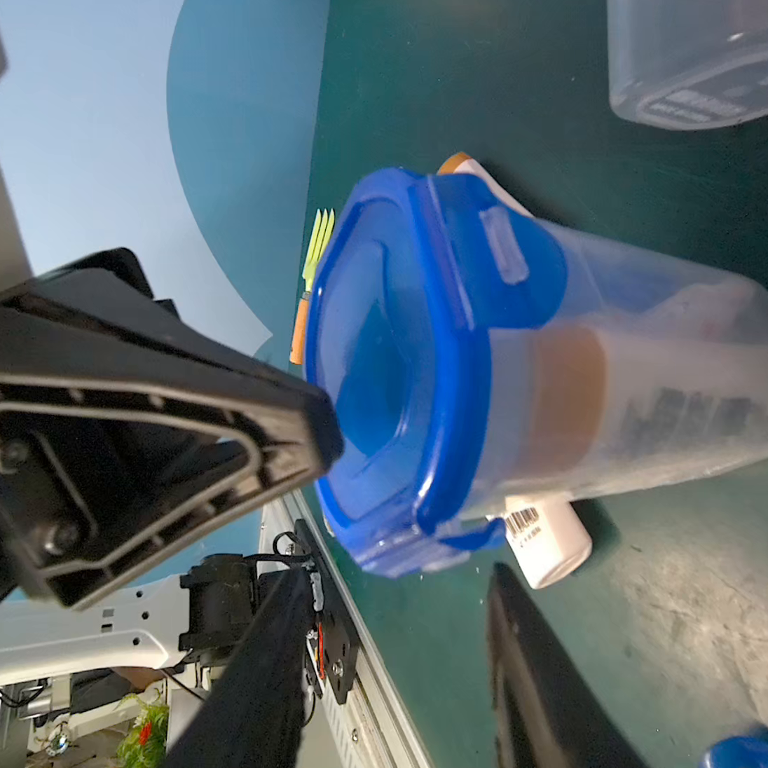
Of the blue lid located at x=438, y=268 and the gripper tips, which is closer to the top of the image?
The blue lid located at x=438, y=268 is closer to the top edge than the gripper tips.

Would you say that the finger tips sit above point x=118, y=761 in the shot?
Yes.

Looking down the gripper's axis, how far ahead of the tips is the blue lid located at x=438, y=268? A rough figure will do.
Close to 3 centimetres.

